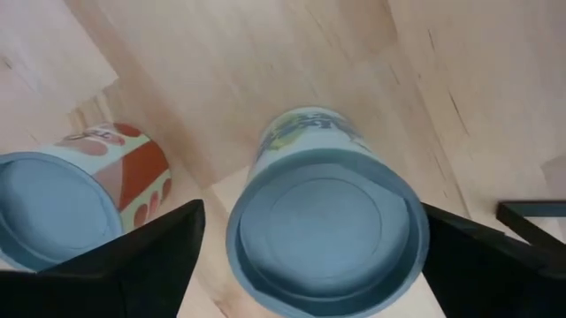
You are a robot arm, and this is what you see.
Question: If a cover slid in from the right edge of the image, would the red-and-white tomato can at (74, 198) be hidden after or before the blue-topped can at (325, 232)?
Answer: After.

Question: If a strip of tape covers one side edge of the picture far enough to hide the blue-topped can at (325, 232) but not the red-and-white tomato can at (74, 198), which edge is it on: left or right?
Answer: Right.

